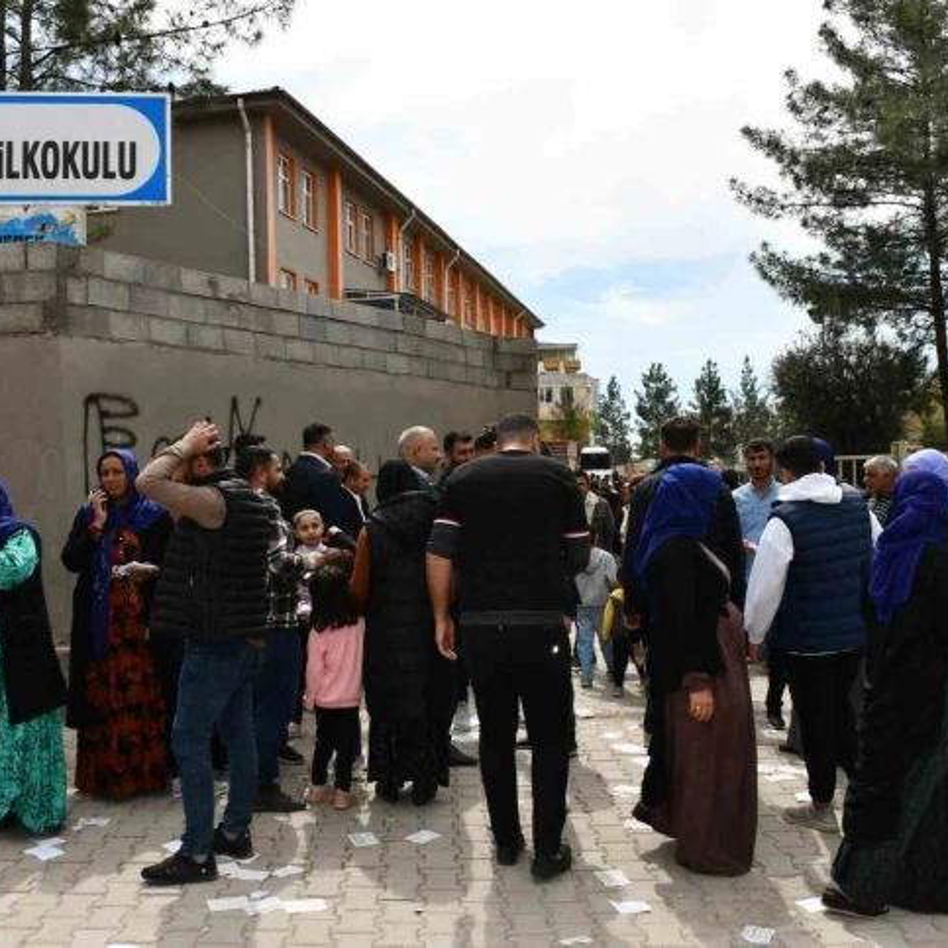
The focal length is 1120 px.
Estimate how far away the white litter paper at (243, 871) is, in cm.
458.6
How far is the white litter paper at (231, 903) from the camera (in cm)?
422.7
